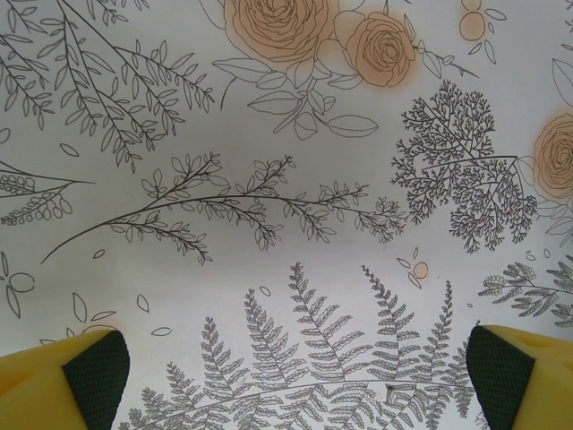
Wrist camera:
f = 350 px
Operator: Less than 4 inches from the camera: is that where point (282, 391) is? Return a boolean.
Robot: false
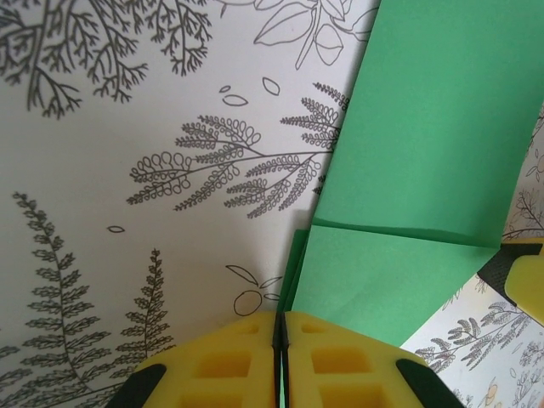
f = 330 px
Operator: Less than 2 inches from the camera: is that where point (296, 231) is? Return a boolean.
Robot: false
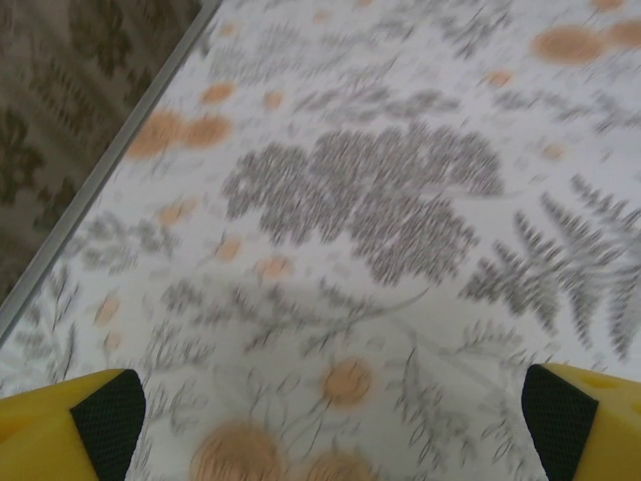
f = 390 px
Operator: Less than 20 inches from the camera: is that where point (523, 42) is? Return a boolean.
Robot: true
